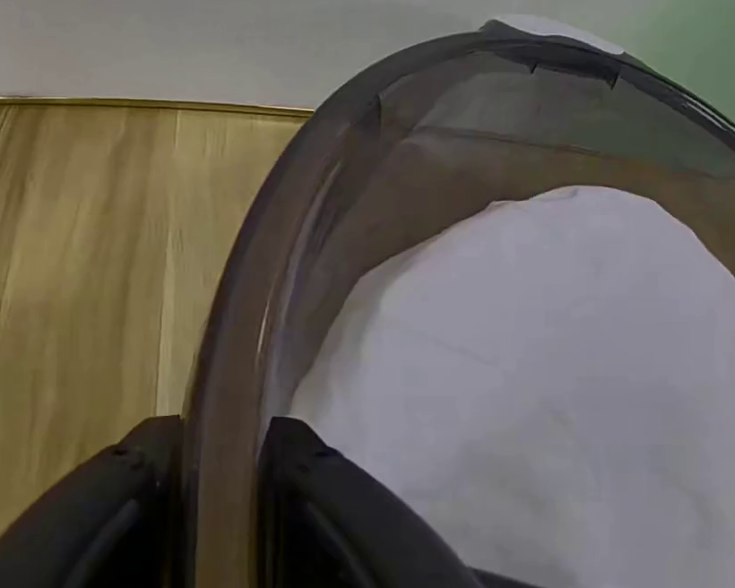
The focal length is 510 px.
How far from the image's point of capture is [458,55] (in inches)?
6.99

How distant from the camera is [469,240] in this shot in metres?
0.212

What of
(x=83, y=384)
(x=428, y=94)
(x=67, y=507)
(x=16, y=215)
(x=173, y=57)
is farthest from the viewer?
(x=173, y=57)

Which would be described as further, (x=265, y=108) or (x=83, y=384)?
(x=265, y=108)

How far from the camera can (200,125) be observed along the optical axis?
1.044 feet

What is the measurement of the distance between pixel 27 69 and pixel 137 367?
0.220 m

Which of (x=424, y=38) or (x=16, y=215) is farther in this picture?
(x=424, y=38)

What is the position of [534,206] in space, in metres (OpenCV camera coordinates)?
(0.081, -0.039, 0.238)

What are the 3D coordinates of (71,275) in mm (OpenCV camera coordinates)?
(-152, -6, 233)

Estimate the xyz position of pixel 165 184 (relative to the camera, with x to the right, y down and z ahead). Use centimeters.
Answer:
(-12.1, -6.6, 28.4)

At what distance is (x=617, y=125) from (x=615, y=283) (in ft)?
0.266

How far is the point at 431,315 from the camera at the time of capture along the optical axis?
19.5 centimetres

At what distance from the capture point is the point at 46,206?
247 millimetres

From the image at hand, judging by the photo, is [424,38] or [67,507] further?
[424,38]

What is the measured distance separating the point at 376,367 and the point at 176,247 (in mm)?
146

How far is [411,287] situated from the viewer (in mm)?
197

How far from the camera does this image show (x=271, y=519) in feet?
0.277

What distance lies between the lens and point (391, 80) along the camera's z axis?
0.511ft

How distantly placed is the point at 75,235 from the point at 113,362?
8.1 centimetres

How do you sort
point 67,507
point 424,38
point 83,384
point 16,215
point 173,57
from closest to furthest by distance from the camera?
1. point 67,507
2. point 83,384
3. point 16,215
4. point 173,57
5. point 424,38

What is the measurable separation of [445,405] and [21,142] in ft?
0.961

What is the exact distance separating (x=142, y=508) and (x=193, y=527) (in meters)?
0.011

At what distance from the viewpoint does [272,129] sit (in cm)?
33.7
